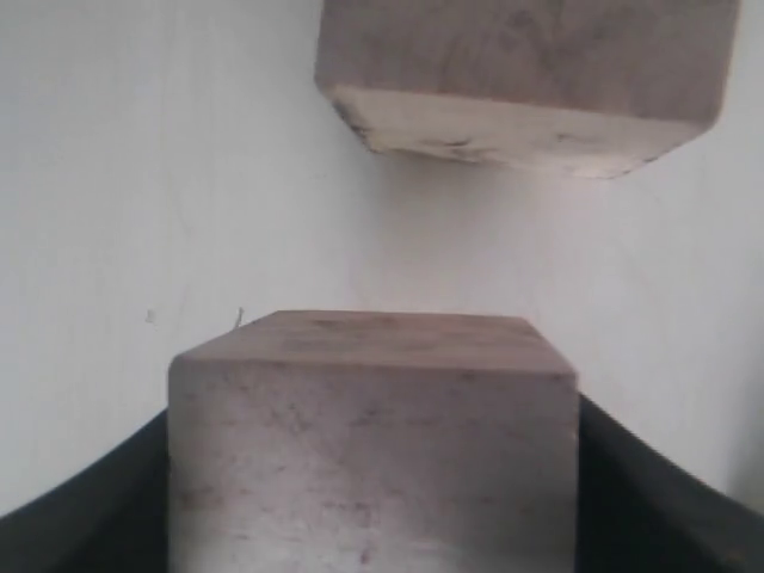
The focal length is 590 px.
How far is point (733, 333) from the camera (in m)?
0.177
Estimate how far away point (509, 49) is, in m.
0.111
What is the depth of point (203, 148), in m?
0.202
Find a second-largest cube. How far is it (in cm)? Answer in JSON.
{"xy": [369, 443], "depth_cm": 8.0}
